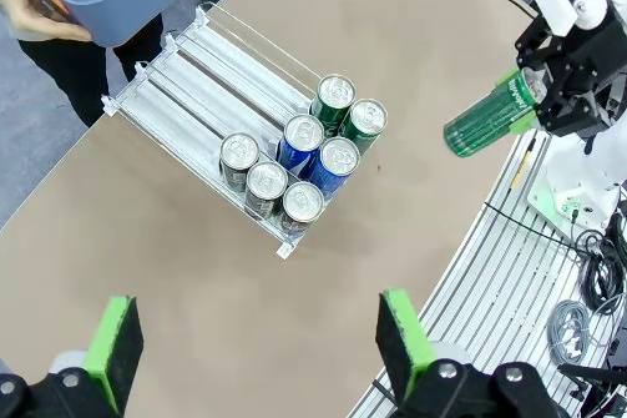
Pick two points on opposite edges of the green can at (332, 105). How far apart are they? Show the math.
Actual size ≈ 4.5 cm
Opposite edges: (316, 97), (346, 112)
Apparent size = √((346 - 316)² + (112 - 97)²) = 34 px
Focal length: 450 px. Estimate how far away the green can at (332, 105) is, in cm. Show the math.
Depth = focal length · actual size / apparent size = 450 · 4.5 / 34 = 59.6 cm
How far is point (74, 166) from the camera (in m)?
0.680
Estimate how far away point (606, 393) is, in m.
0.674
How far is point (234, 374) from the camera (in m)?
0.598
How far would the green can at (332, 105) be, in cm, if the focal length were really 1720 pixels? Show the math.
Depth = focal length · actual size / apparent size = 1720 · 4.5 / 34 = 227.6 cm
